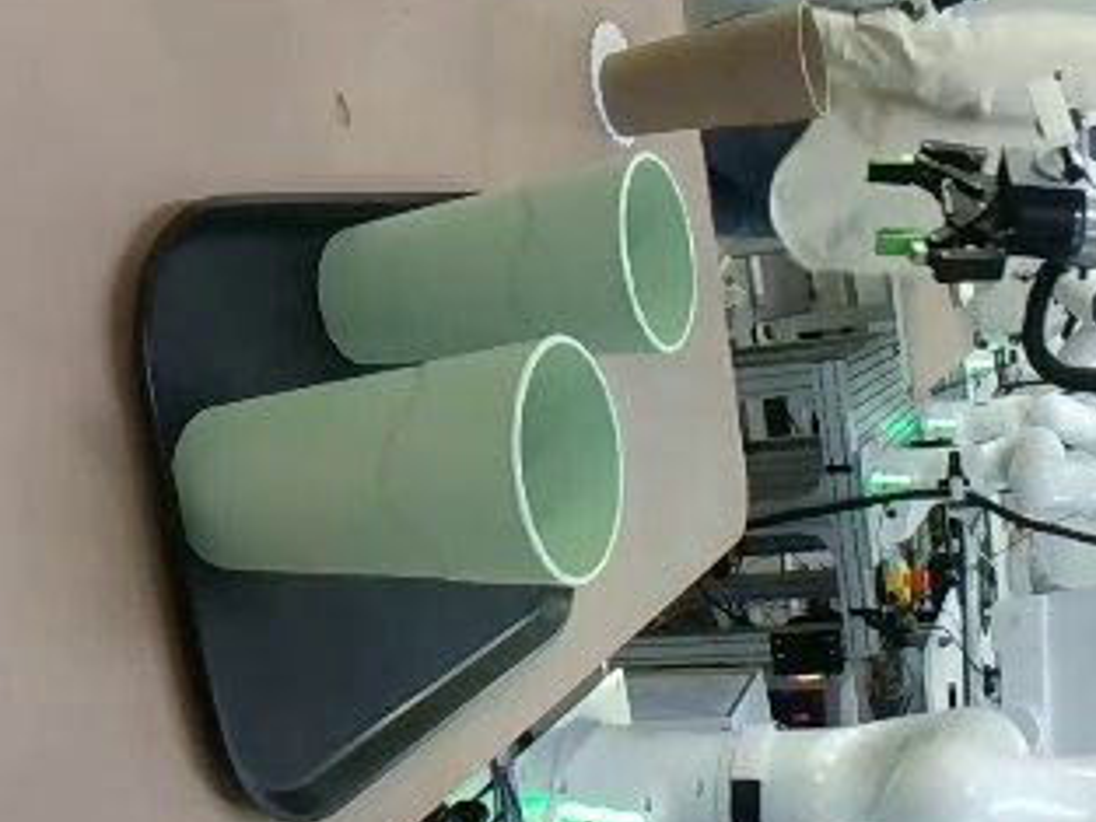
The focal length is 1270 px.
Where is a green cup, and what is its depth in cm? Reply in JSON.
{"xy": [474, 466], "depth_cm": 41.1}
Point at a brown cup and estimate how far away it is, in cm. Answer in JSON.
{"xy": [754, 71], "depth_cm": 88.7}
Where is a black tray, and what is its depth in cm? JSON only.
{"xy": [323, 676], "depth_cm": 55.9}
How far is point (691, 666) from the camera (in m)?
2.745
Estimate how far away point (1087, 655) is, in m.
2.589
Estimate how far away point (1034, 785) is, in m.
0.940
